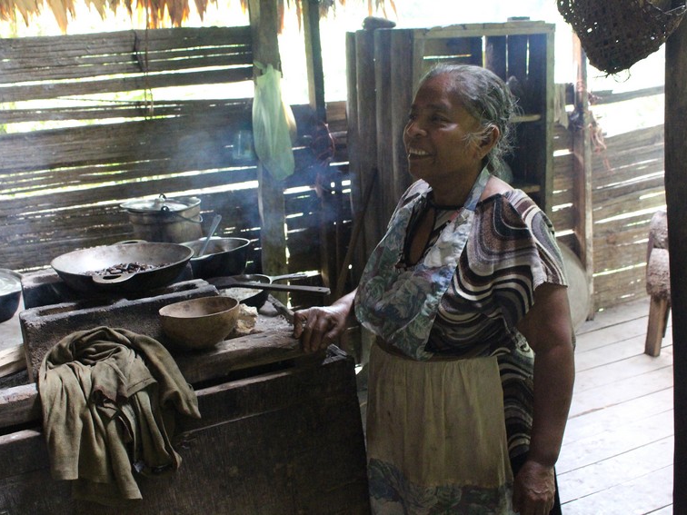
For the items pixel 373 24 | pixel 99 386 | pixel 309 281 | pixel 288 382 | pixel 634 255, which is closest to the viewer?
pixel 99 386

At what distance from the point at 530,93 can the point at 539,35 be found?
351 mm

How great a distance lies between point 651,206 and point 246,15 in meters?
3.82

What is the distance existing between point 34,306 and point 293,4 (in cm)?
286

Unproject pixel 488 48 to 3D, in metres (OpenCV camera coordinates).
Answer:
(0.95, -1.37, 4.53)

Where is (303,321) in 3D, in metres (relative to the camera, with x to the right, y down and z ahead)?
(-0.13, 0.21, 2.26)

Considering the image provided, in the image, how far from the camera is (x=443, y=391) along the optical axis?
1937 mm

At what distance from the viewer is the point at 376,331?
203cm

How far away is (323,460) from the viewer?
88.6 inches

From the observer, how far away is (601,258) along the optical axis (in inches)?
231

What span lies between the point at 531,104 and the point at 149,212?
2480mm

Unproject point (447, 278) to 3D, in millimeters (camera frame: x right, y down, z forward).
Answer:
(282, 57, 1870)

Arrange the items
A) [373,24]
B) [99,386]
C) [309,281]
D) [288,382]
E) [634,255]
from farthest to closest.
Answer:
[634,255], [309,281], [373,24], [288,382], [99,386]

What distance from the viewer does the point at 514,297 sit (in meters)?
1.80

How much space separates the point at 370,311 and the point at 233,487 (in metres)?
0.69

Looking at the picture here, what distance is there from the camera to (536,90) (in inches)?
172

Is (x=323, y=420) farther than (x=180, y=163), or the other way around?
(x=180, y=163)

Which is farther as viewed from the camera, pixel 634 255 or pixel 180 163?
pixel 634 255

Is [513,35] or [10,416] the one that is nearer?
[10,416]

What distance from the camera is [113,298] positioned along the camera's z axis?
2305mm

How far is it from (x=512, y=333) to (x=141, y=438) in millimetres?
1064

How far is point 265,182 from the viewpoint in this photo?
4.53m

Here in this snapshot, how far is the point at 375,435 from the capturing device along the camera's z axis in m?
2.14
